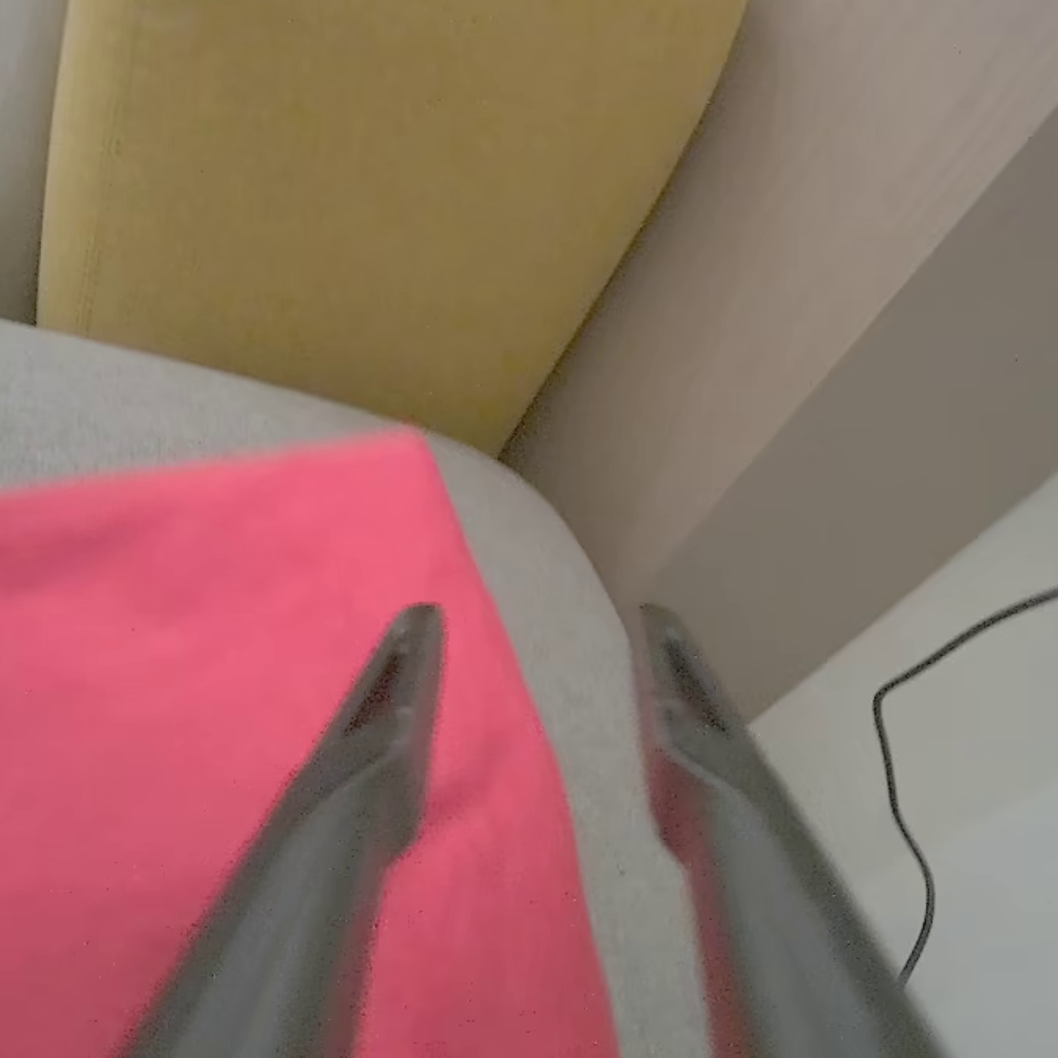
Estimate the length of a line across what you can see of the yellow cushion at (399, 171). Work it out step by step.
Actual span ~ 30.3 cm
Endpoints: (53, 138), (655, 196)
Span in the image = sqrt((655 - 53)**2 + (196 - 138)**2) = 605 px
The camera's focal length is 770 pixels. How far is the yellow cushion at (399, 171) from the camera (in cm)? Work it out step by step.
Distance = focal length * actual span / span in the image = 770 * 30.3 / 605 = 38.6 cm
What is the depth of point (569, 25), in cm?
36.1
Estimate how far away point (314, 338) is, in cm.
44.7
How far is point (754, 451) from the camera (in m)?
0.388
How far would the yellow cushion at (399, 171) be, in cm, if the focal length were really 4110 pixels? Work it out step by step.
Distance = focal length * actual span / span in the image = 4110 * 30.3 / 605 = 205.8 cm
